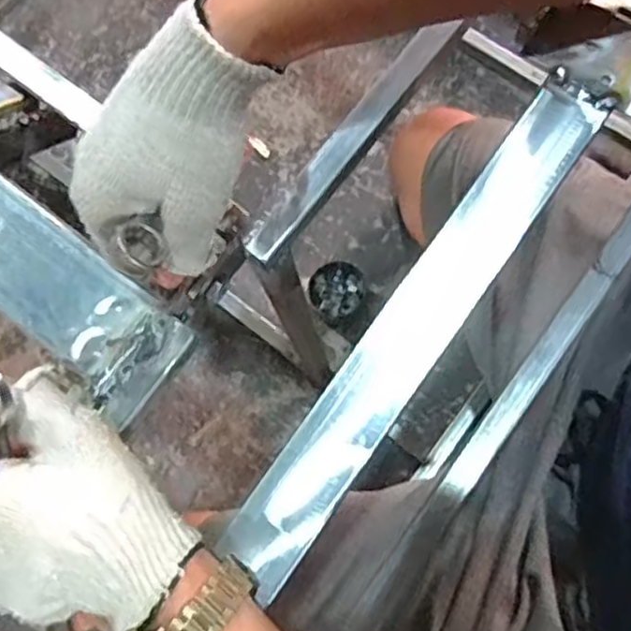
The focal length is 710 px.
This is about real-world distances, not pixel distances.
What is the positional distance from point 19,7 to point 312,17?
777 millimetres

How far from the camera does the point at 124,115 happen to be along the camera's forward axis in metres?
0.330

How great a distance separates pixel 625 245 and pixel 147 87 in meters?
0.309

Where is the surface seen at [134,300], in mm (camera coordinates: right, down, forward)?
(-99, -10, 392)

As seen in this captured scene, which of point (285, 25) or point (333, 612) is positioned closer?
point (285, 25)

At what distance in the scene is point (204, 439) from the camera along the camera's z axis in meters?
0.794

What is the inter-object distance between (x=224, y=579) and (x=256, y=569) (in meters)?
0.028

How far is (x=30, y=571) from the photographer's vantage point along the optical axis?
312 millimetres

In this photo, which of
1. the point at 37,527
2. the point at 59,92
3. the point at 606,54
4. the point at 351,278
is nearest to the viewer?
the point at 37,527

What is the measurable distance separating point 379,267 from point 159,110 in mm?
526

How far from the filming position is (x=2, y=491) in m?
0.308

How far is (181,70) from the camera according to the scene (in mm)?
312

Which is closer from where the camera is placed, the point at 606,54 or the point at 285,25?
the point at 285,25

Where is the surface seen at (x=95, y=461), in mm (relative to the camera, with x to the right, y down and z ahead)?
(-98, 65, 325)

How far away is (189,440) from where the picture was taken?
0.793 metres

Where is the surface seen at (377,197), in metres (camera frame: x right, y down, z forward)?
(0.078, -0.146, 0.852)

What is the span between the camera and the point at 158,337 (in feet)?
1.274

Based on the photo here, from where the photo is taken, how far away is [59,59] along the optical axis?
2.998 feet

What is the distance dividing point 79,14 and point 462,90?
0.512 m

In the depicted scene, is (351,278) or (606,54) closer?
(606,54)

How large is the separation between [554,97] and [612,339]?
0.215 m

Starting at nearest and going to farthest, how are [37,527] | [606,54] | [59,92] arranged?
1. [37,527]
2. [606,54]
3. [59,92]

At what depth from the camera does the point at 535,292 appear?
574 millimetres
